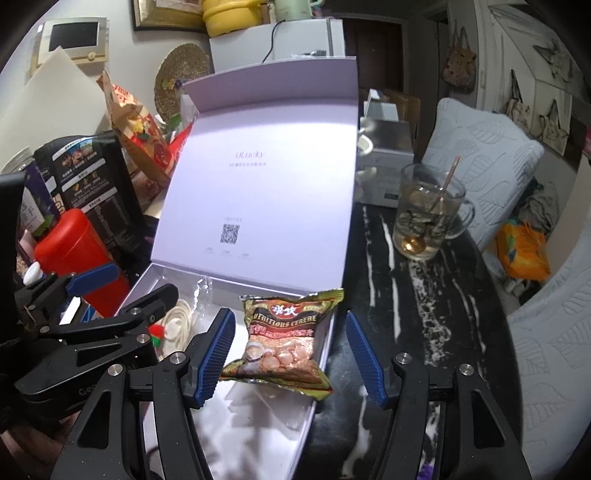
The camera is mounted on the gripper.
How far back from the lens is the box at column 277, row 203, in mm? No need to be exact. 209mm
How far does the camera sit from the point at column 356, row 250, in mm? No need to be exact. 303mm
How far back from the lens is the worktop at column 399, row 281, in mm? No need to be exact. 259mm
How far is the mug at column 429, row 218 from where the picture was taken, in mm? No need to be exact. 223mm
Quick one: the point at column 471, row 214 or the cereal packet at column 283, row 340, which is farther out from the camera? The point at column 471, row 214
What's the range from the camera to the point at column 198, row 86, in mm? No need to be exact. 222mm
Is the point at column 369, row 192 further back in the scene than the point at column 463, row 157? No
For this image, determine the depth of the point at column 329, row 70. Give it in mm. No need to be exact. 183mm
